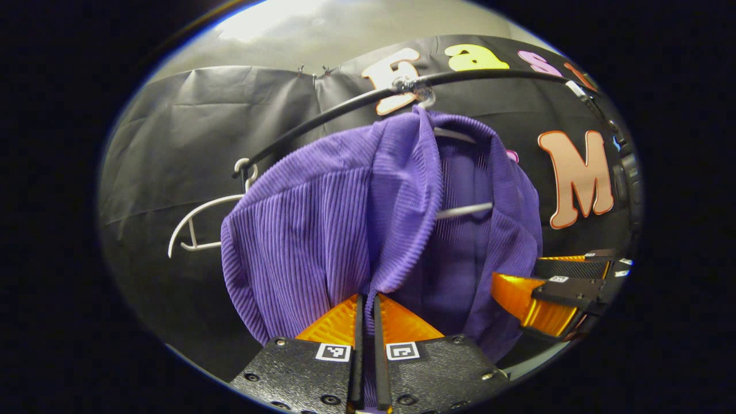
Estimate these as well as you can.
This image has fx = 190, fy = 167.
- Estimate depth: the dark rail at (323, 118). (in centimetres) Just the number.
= 21.5
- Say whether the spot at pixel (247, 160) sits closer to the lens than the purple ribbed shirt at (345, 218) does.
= No.
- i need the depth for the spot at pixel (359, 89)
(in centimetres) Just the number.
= 59.8
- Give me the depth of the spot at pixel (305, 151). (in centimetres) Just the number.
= 12.4
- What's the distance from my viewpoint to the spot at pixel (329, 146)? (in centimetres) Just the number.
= 12.7
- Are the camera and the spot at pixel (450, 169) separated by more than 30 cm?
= No.
